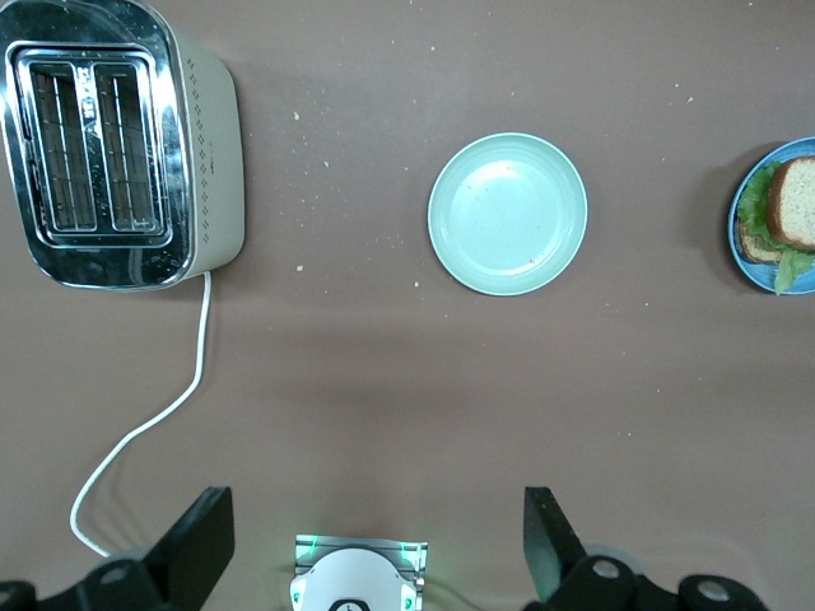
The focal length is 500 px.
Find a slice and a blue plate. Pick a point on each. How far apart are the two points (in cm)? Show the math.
Slice: at (791, 197), depth ≈ 56.4 cm
Blue plate: at (507, 213), depth ≈ 62.0 cm
Gap in the image plane ≈ 31.8 cm
Depth gap = 62.0 − 56.4 = 5.6 cm
Straight-line distance = √(gap in the image plane² + depth gap²) = √(31.8² + 5.6²) = 32.3 cm
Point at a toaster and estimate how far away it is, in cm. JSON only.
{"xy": [122, 130], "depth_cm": 44.2}
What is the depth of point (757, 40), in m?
0.590
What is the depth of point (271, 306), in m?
0.641
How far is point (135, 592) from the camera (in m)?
0.097
